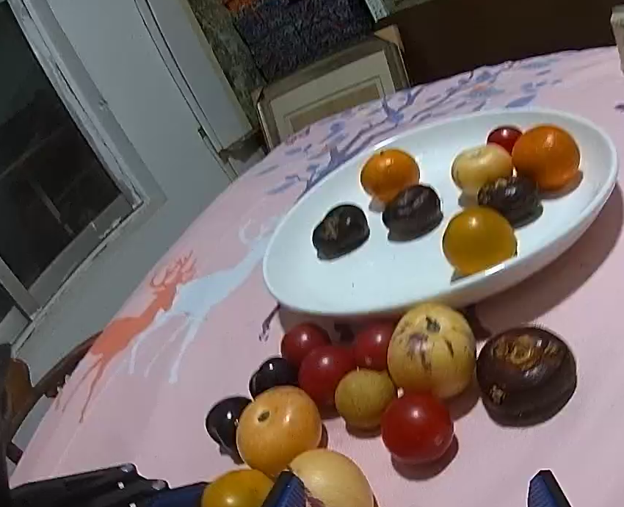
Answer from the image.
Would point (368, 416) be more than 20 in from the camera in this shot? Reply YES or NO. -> NO
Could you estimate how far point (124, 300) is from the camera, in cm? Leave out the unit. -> 142.1
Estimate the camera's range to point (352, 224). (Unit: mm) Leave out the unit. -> 332
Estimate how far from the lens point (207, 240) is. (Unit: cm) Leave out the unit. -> 56.3
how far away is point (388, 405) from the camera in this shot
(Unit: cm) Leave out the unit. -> 17.3
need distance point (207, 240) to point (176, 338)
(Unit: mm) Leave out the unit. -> 193
